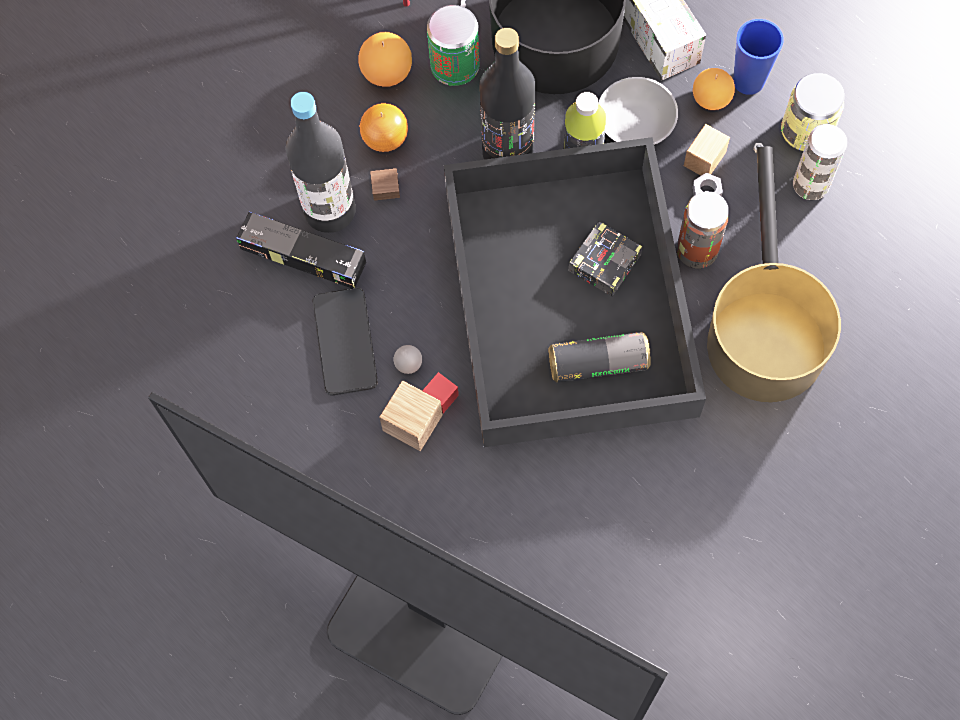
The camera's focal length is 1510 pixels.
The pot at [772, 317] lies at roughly 2.13 metres from the camera.
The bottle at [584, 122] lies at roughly 2.12 metres from the camera.
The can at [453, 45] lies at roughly 2.18 metres from the camera.
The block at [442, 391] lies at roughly 2.07 metres from the camera.
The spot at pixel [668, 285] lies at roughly 2.13 metres from the camera.
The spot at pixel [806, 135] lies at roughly 2.18 metres from the camera.
